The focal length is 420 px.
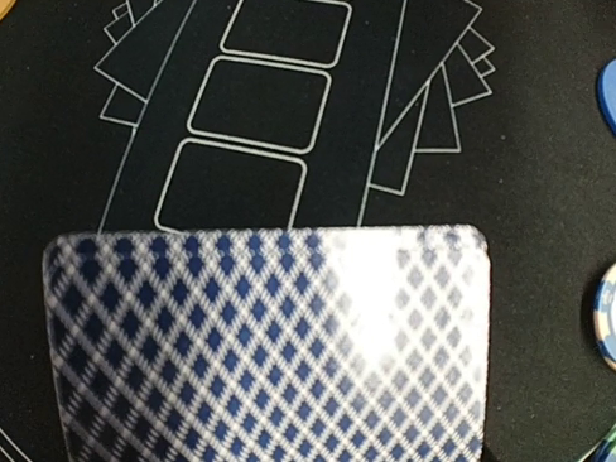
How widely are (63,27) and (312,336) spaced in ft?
0.63

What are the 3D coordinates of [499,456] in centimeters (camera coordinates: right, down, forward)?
(6.0, 7.2, 11.3)

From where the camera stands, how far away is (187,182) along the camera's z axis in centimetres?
13.8

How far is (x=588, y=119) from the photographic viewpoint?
0.14 metres

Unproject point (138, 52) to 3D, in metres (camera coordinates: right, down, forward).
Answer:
(-0.069, -0.072, 0.153)

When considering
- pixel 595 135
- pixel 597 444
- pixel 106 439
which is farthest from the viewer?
pixel 595 135

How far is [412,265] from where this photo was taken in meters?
0.06

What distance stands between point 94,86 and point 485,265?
6.23 inches

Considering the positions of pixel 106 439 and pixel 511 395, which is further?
pixel 511 395

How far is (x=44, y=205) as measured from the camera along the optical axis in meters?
0.14

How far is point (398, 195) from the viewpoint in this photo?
133 millimetres

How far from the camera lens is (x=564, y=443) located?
0.11 metres

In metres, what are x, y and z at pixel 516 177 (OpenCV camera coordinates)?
(0.071, -0.018, 0.132)

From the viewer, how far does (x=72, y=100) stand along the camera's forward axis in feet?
0.49

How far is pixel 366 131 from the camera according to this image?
13.9 cm

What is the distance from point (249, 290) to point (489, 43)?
0.480ft

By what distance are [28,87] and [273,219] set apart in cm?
12.9

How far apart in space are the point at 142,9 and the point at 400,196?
13.5 cm

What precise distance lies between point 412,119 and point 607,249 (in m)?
0.09

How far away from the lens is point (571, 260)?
4.92 inches

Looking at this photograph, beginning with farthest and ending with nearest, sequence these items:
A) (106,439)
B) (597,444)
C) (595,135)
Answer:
(595,135), (597,444), (106,439)

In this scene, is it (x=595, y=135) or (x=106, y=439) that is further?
(x=595, y=135)

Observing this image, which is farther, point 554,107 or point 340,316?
point 554,107
